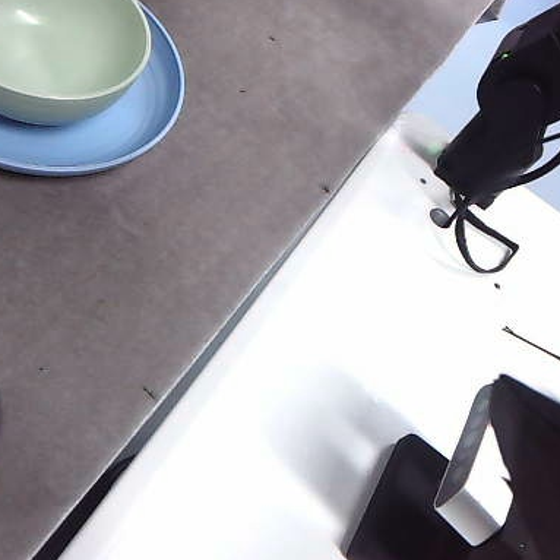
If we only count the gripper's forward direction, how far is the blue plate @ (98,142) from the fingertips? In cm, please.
33.6 centimetres
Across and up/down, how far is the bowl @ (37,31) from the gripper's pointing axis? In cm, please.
15.1 centimetres to the left and 4.3 centimetres up
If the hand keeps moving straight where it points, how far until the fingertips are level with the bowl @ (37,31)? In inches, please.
15.4 inches
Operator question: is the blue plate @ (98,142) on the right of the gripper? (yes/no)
no
